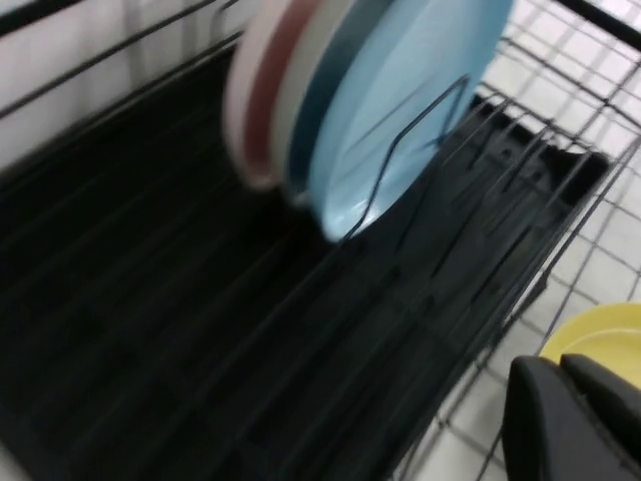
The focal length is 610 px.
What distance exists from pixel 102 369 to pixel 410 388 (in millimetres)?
189

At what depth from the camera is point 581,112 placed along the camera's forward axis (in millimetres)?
571

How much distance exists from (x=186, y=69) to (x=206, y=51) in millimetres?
23

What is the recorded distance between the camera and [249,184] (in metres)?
0.462

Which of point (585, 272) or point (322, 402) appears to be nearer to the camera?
point (322, 402)

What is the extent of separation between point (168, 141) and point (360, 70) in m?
0.219

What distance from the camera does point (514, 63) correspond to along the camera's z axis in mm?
598

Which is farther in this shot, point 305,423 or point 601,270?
point 601,270

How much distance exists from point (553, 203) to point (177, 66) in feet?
1.058

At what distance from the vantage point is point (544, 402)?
0.094 meters

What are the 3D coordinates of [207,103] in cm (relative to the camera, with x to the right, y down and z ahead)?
(-9.4, -11.7, 50.2)

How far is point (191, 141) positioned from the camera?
477mm

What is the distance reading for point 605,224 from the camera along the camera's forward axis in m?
0.498

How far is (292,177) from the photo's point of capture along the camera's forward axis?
368 mm

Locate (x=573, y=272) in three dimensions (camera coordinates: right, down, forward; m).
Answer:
(0.190, 0.020, 0.466)

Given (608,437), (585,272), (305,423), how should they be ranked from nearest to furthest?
(608,437)
(305,423)
(585,272)

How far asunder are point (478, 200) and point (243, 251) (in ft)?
0.632

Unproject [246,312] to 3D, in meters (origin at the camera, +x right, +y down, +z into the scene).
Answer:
(-0.050, 0.044, 0.402)

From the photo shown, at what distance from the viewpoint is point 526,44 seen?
61.5cm

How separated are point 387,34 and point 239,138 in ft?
0.367

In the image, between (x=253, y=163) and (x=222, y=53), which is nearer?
(x=253, y=163)

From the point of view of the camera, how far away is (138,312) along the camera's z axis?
1.282ft

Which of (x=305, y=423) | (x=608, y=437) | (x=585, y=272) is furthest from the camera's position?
(x=585, y=272)
